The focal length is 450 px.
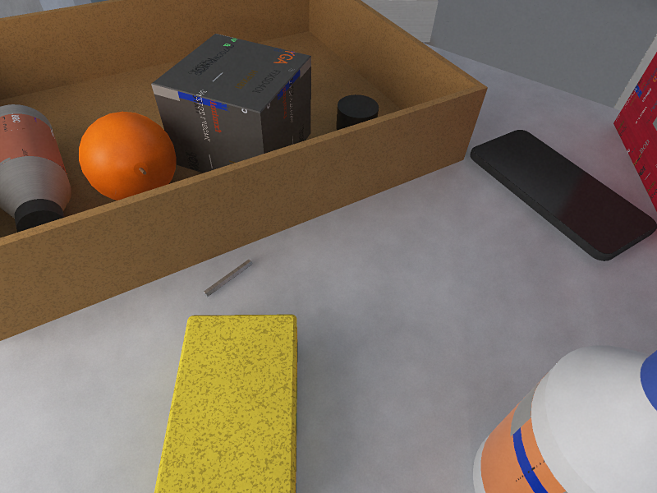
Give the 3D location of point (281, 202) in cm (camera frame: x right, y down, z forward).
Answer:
(-3.5, -3.3, 33.6)

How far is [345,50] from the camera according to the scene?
0.525 meters

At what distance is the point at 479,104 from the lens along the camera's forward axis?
0.380 m

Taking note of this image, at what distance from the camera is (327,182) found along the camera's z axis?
34.8cm

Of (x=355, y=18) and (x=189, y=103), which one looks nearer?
(x=189, y=103)

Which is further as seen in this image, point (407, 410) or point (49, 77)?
point (49, 77)

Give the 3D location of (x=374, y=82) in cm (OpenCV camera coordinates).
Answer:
(5.0, -18.1, 49.8)

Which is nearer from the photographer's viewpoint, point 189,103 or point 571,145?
point 189,103

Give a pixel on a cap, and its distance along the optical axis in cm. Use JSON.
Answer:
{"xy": [356, 110], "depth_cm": 42.5}

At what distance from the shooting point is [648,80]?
1.389 feet

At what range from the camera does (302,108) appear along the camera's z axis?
1.305 feet

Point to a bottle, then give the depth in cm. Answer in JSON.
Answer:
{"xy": [30, 168], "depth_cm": 32.2}

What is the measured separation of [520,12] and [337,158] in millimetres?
2786

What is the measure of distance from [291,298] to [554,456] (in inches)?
7.56

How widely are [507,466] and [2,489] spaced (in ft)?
0.835

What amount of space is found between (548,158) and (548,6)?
2794 mm

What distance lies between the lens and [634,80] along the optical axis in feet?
5.156

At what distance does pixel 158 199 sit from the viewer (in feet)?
0.909

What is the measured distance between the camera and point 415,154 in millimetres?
382
